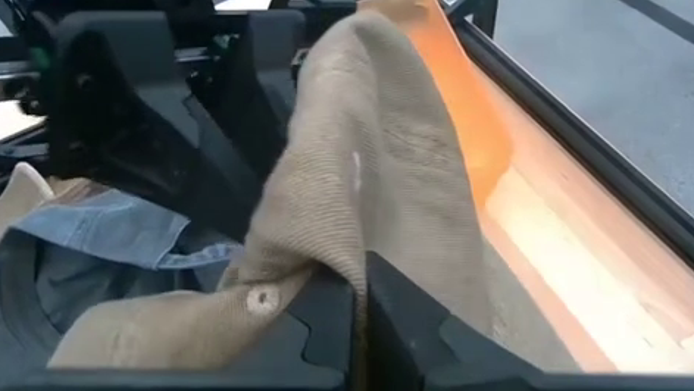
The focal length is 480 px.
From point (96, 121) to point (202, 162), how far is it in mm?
39

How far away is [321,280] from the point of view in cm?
8.7

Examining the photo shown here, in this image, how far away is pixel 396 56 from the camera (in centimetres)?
14.2

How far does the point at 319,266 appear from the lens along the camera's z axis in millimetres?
92

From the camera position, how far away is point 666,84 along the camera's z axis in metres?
1.592

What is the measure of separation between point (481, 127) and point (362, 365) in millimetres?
358

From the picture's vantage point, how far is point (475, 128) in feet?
1.377

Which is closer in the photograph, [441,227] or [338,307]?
[338,307]

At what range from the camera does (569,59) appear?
1.712 m

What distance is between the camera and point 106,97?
5.45 inches

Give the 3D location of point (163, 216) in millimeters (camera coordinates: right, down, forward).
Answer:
(-145, 17, 366)

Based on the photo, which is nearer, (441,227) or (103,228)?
(441,227)

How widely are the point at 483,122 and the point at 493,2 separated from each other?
24.3 cm

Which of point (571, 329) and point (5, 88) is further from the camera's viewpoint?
point (571, 329)

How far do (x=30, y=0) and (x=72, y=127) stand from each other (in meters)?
0.037

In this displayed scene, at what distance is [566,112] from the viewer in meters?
0.472

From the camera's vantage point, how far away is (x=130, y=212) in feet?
1.180

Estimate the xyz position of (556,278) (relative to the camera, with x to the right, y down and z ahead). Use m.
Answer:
(0.167, 0.067, 0.397)

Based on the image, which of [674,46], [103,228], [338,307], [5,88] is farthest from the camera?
[674,46]

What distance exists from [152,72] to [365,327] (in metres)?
0.095

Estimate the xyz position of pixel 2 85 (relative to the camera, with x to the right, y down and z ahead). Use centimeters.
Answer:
(-9.9, -3.1, 12.9)

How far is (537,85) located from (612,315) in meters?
0.233

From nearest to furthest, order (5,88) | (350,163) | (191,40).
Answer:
(350,163), (5,88), (191,40)
